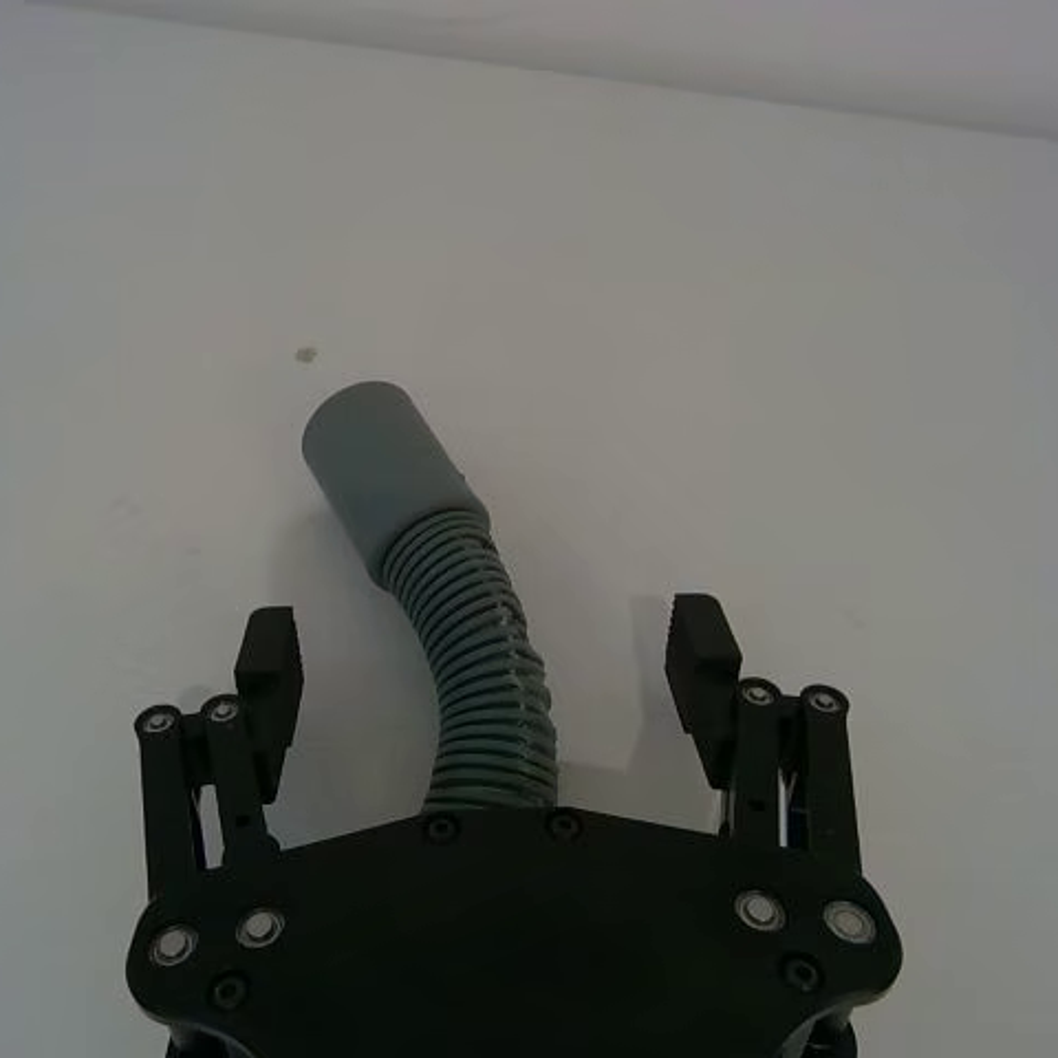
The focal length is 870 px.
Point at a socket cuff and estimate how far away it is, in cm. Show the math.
Pixel: (371, 450)
Edges: (332, 505), (439, 443)
Size in pixels = √((439 − 332)² + (505 − 443)²) = 124 px
Actual size ≈ 2.5 cm
Depth = focal length × actual size / size in pixels = 870 × 2.5 / 124 = 17.5 cm
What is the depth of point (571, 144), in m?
0.272
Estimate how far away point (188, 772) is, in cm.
14.3
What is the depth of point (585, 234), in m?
0.246
